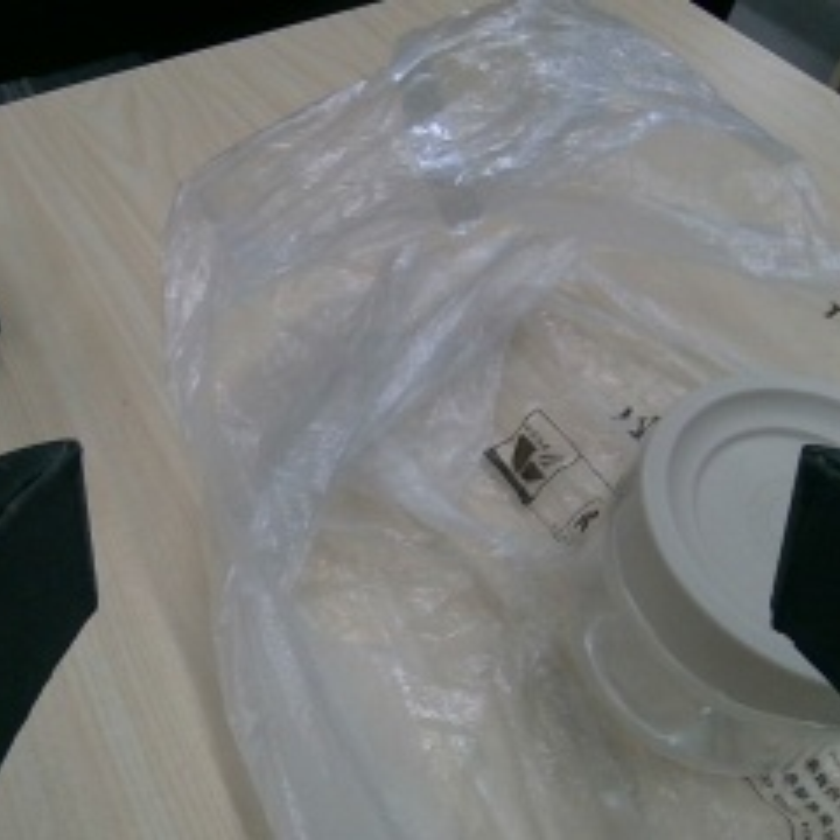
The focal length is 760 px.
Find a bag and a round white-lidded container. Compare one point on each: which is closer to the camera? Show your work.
Bag: pixel (512, 243), depth ~ 28.2 cm
Round white-lidded container: pixel (712, 687), depth ~ 16.6 cm
Depths: 16.6 < 28.2
Answer: round white-lidded container
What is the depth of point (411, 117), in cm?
17.7
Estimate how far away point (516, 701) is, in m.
0.223
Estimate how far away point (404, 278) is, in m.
0.249
